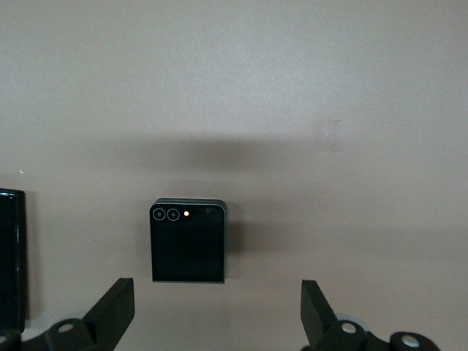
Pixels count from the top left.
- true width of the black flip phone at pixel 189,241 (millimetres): 71
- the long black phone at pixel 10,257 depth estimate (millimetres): 279
